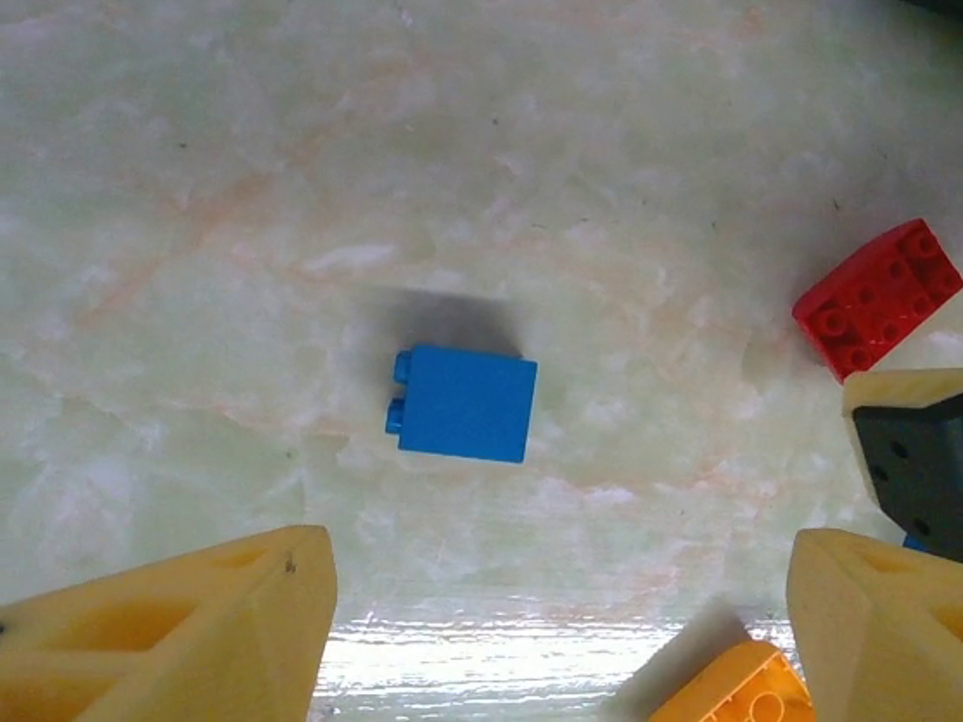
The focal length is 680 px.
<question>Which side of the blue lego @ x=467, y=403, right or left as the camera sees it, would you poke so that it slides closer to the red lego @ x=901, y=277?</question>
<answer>Left</answer>
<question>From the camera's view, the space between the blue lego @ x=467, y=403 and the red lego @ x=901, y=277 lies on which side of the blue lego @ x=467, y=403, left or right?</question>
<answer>Right</answer>
